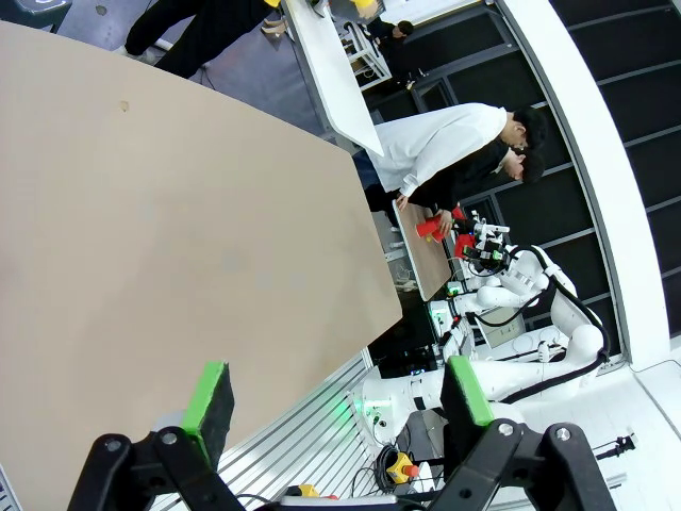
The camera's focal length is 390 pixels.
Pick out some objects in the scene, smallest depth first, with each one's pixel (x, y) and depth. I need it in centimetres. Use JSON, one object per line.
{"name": "white table", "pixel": [334, 83], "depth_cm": 144.2}
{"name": "red cup", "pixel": [427, 228], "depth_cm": 225.5}
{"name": "white table", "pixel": [429, 260], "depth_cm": 235.1}

